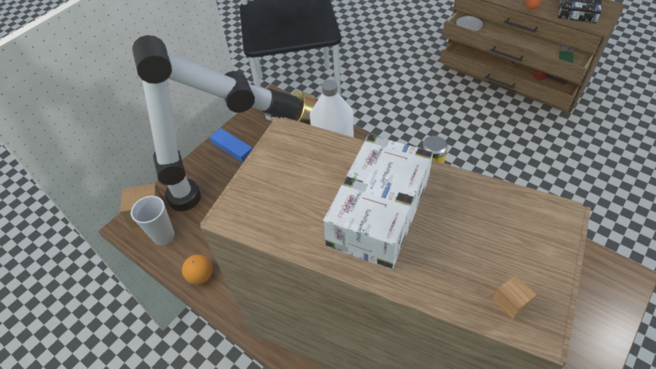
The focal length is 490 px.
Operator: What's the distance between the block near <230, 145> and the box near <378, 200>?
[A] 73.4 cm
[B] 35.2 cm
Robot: A
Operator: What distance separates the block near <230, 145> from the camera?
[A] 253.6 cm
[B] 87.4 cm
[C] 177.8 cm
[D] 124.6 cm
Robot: D
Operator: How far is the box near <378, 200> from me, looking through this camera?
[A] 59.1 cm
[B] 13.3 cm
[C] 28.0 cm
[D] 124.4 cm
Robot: A
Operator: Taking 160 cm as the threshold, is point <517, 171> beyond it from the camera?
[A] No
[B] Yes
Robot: B
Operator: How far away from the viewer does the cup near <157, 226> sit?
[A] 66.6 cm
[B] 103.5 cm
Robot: B
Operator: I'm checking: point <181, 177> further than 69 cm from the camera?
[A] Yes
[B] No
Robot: A
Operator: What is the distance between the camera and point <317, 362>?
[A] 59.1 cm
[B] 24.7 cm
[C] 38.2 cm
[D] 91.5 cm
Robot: D
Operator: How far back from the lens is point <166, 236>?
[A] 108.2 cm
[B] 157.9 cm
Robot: A
